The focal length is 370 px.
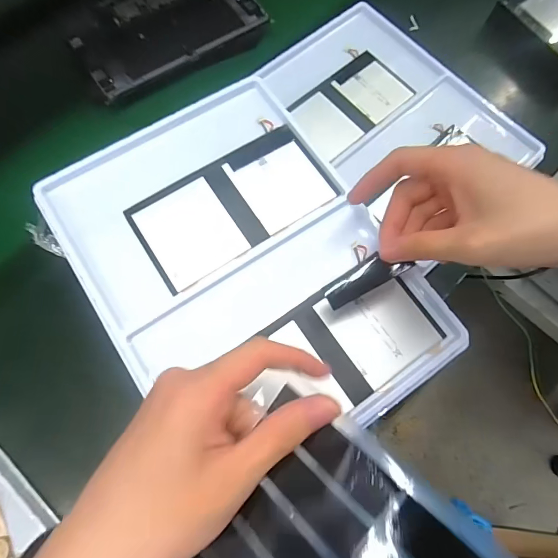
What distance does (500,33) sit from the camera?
552 mm

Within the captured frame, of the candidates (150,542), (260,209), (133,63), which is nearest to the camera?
(150,542)

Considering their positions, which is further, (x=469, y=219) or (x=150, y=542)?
(x=469, y=219)

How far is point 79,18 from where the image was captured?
528mm

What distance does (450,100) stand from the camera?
486mm

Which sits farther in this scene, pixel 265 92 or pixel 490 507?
pixel 490 507

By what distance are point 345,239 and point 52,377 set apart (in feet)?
1.059

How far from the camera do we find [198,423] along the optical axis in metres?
0.166

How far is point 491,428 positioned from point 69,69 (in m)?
1.293

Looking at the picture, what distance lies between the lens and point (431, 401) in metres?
1.090

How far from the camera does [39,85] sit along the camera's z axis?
511 mm

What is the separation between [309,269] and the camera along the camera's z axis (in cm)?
33.3

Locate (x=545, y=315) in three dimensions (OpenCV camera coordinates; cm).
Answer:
(44.8, 6.1, 62.8)

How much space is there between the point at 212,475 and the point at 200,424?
0.023 m

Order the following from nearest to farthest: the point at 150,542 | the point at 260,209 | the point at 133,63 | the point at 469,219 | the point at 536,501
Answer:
the point at 150,542 → the point at 469,219 → the point at 260,209 → the point at 133,63 → the point at 536,501

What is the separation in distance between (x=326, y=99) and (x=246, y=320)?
0.321 m

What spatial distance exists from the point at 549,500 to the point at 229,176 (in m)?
1.269

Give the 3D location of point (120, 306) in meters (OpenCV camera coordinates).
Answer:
(-0.129, 0.022, 0.305)

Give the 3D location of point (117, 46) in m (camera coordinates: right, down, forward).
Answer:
(-0.220, -0.318, 0.511)

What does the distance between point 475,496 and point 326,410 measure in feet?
3.845

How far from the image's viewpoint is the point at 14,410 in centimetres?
37.1

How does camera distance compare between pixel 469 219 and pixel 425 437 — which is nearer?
pixel 469 219

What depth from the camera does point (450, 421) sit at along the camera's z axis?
109.3cm
